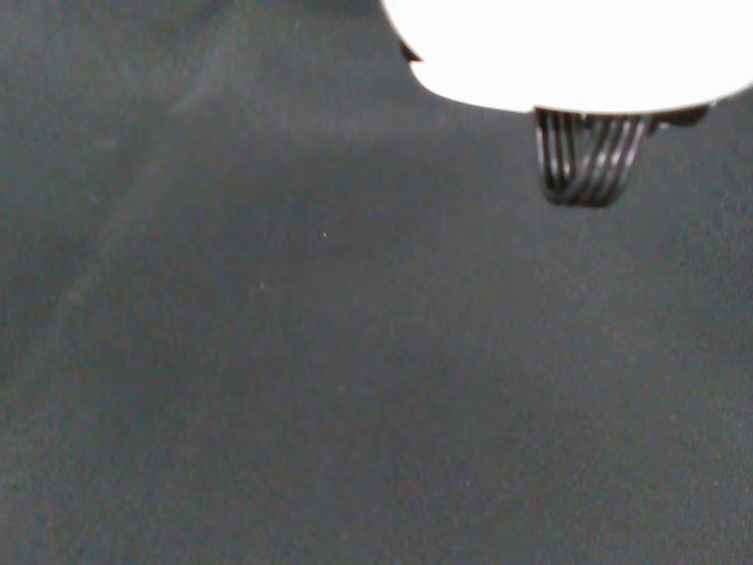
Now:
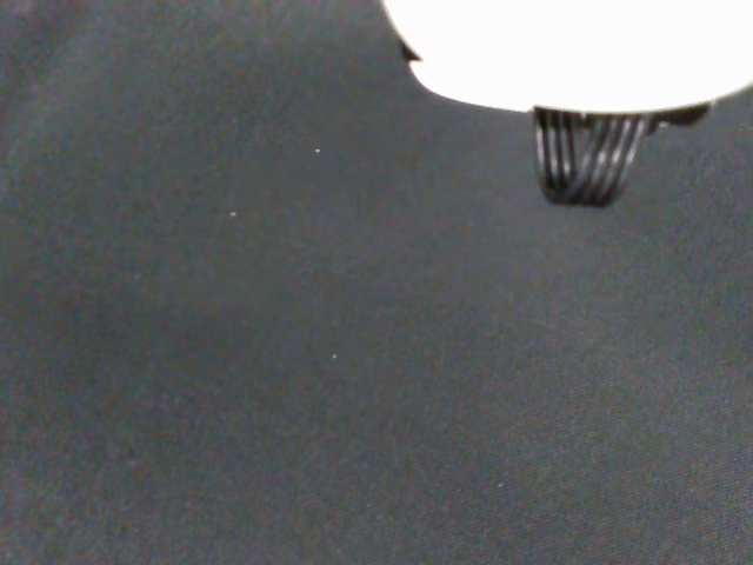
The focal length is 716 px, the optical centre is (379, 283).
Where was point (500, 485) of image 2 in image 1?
[467, 486]
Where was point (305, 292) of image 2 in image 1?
[317, 345]
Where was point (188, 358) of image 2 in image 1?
[233, 397]
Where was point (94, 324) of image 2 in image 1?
[165, 374]
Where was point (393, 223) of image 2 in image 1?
[383, 289]
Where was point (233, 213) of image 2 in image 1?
[262, 285]
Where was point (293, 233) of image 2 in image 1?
[308, 301]
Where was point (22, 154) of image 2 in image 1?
[111, 253]
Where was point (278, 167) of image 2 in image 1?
[296, 252]
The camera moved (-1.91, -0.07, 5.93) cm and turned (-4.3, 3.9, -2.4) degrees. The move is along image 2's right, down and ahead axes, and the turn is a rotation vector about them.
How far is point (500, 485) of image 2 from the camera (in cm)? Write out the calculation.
In image 1: (467, 486)
Lens distortion: small
With the camera's turn undone = (467, 486) rotated by (4.3, -3.9, 2.4) degrees = (409, 430)
Parallax in x = 409 - 500 = -91 px
Pixels from centre = 409 - 379 = 30 px
Depth = (focal length · move right - pixels from centre · move ahead) / parallax = (716 · (-1.91) - 30 · 5.93) / (-91) = (-1367.56 - 177.9) / (-91) = -1545.46 / (-91) = 17.0 cm
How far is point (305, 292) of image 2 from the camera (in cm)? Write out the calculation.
In image 1: (317, 345)
Lens distortion: small
With the camera's turn undone = (317, 345) rotated by (4.3, -3.9, 2.4) degrees = (266, 288)
Parallax in x = 266 - 305 = -39 px
Pixels from centre = 266 - 379 = -113 px
Depth = (focal length · move right - pixels from centre · move ahead) / parallax = (716 · (-1.91) - (-113) · 5.93) / (-39) = (-1367.56 - (-670.09)) / (-39) = -697.47 / (-39) = 17.9 cm
